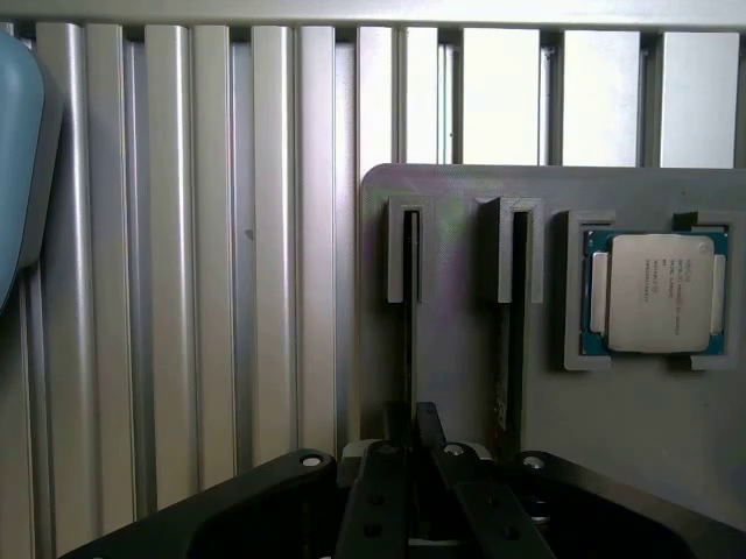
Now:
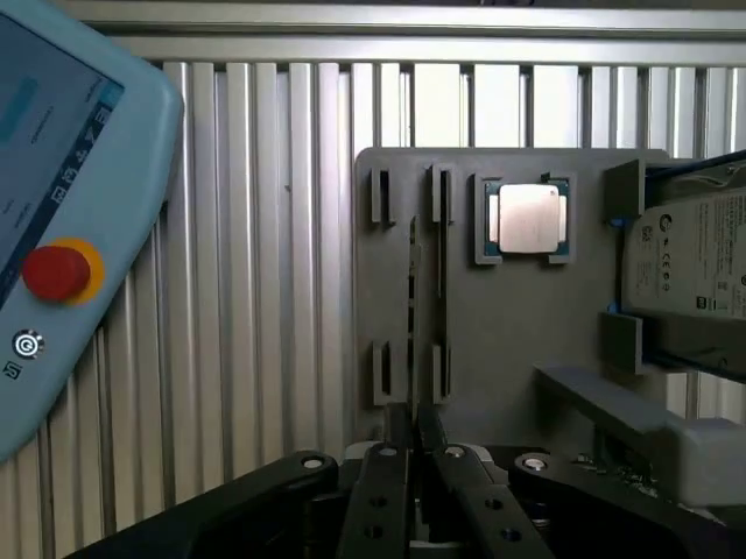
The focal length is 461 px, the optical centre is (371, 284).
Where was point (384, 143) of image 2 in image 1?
[410, 154]
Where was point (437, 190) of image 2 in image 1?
[507, 247]
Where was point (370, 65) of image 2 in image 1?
[388, 30]
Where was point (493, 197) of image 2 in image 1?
[600, 256]
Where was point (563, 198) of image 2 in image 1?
[720, 259]
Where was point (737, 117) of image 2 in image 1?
out of view
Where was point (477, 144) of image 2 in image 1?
[567, 158]
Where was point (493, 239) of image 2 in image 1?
[597, 328]
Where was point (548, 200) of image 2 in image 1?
[695, 263]
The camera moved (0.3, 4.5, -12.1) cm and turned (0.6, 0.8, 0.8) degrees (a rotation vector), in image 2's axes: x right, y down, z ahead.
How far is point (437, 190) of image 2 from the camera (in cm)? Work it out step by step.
Match in image 1: (507, 247)
Lens distortion: small
Without the rotation = (507, 247) rotated by (-0.6, -0.8, -0.8) degrees = (499, 250)
Disparity in x = 499 − 437 = 62 px
Pixels from centre = 499 − 371 = 128 px
Depth = (focal length × move right − pixels from centre × move ahead) ÷ disparity = (461 × 0.3 − 128 × (-12.1)) ÷ 62 = (138.3 − (-1548.8)) ÷ 62 = 1687.1 ÷ 62 = 27.2 cm
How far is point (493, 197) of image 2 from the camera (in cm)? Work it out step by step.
Match in image 1: (600, 256)
Lens distortion: small
Without the rotation = (600, 256) rotated by (-0.6, -0.8, -0.8) degrees = (592, 258)
Disparity in x = 592 − 493 = 99 px
Pixels from centre = 592 − 371 = 221 px
Depth = (focal length × move right − pixels from centre × move ahead) ÷ disparity = (461 × 0.3 − 221 × (-12.1)) ÷ 99 = (138.3 − (-2674.1)) ÷ 99 = 2812.4 ÷ 99 = 28.4 cm
